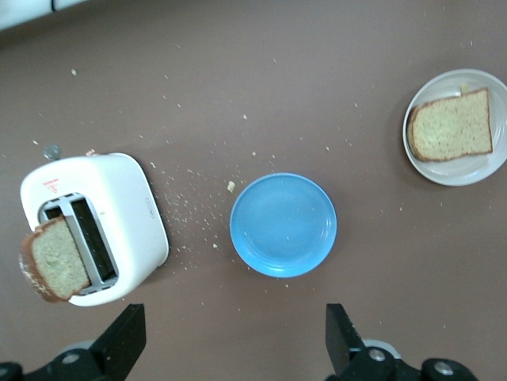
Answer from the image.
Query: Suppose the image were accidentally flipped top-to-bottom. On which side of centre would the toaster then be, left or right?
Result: Left
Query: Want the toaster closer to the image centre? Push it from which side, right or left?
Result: Left
